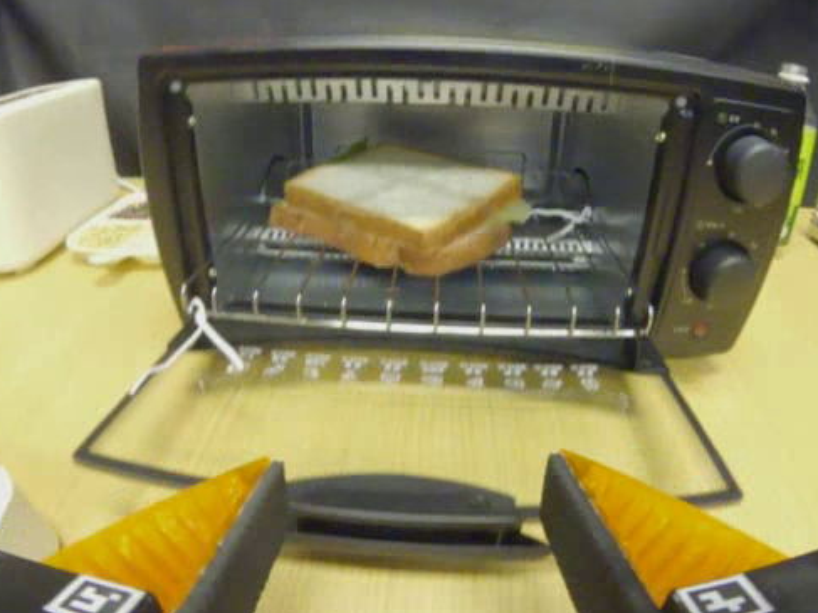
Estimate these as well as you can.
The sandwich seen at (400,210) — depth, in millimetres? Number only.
268

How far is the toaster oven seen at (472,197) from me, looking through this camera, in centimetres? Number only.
27.7

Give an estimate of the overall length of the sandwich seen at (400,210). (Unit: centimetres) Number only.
12.4

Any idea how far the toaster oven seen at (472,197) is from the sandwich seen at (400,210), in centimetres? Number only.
3.9

